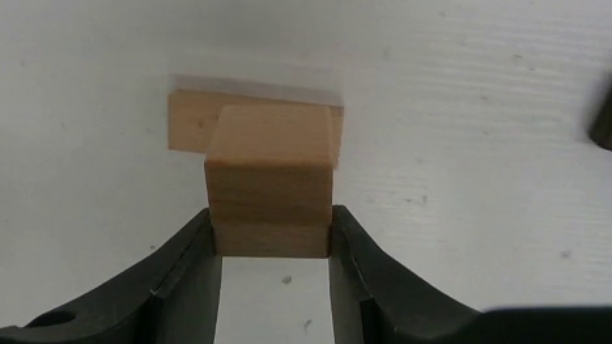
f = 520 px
The span of the tan cube at (270, 152) from edge to edge is 31 mm.
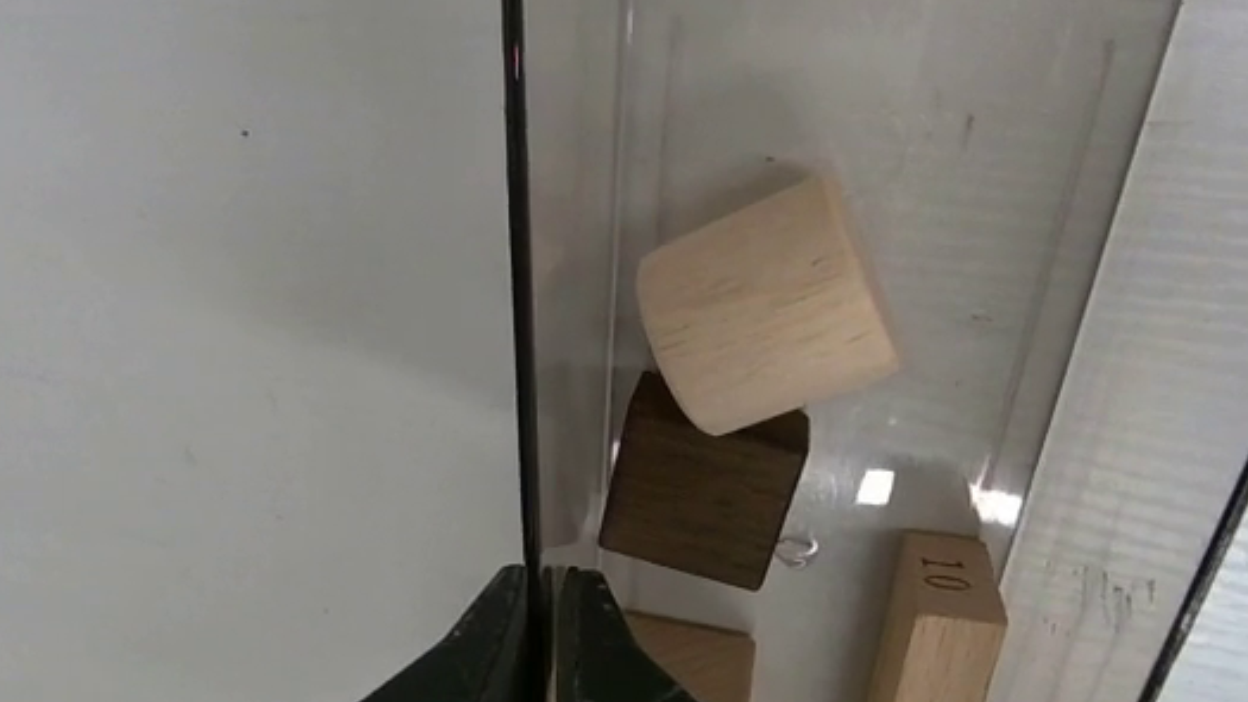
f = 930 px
The span of the pale tan oblong block at (761, 315) from edge to edge is 31 mm.
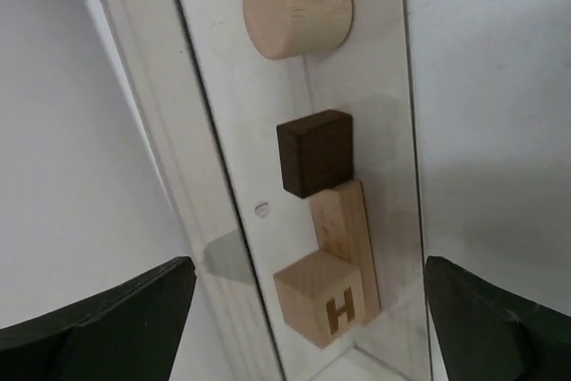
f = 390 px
The span of the dark brown cube at (315, 142) from edge to edge is 33 mm.
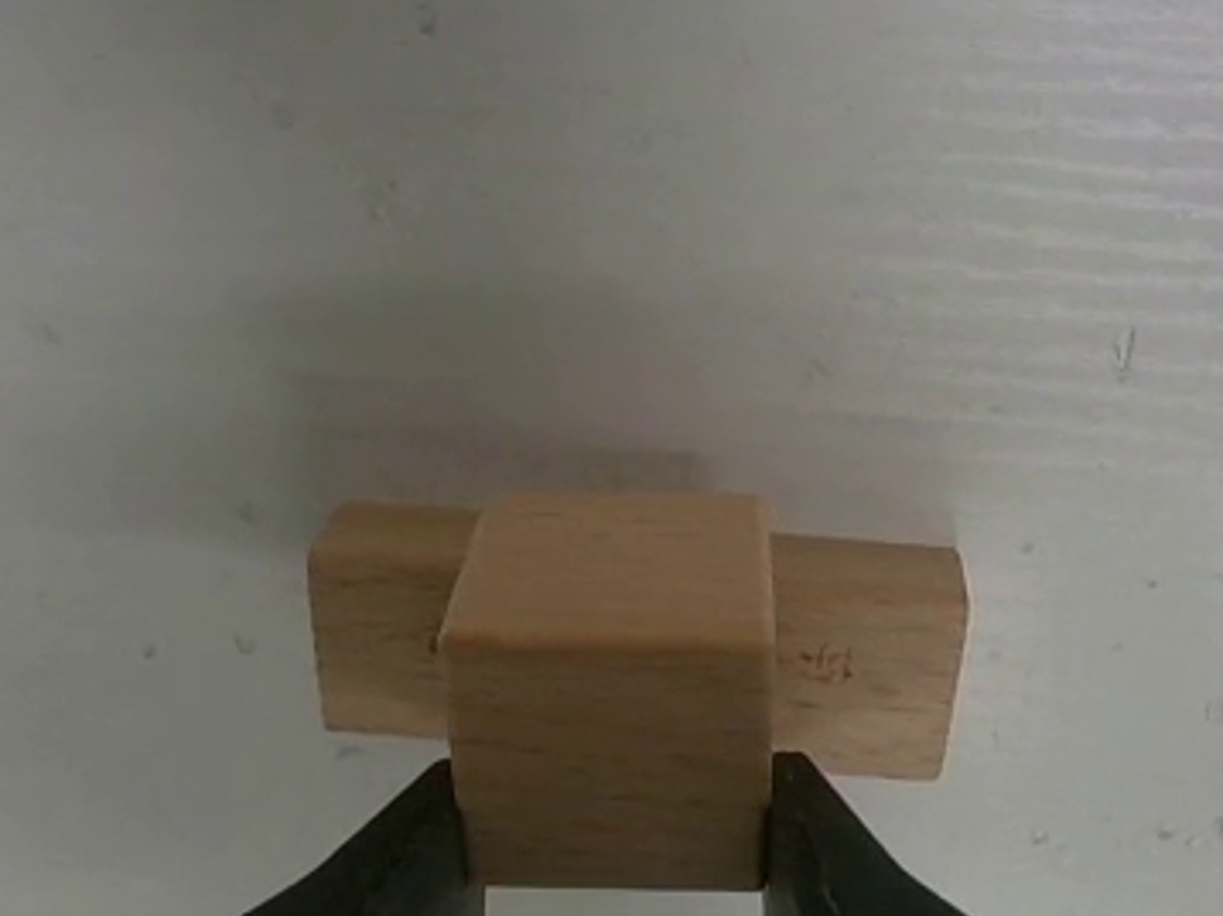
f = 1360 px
The span of the short tan block at (609, 616) from edge to edge is 30 mm.
